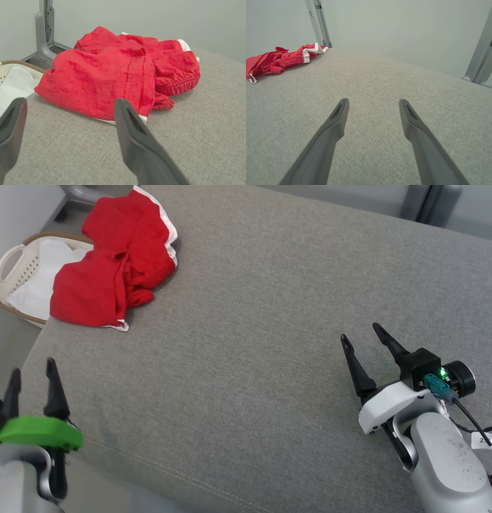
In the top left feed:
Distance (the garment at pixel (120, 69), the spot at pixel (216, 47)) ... 55.3 centimetres
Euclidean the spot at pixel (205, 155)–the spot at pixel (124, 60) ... 14.2 centimetres
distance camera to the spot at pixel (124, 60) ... 29.5 centimetres
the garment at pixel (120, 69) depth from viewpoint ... 27.6 centimetres
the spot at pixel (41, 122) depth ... 25.0 centimetres
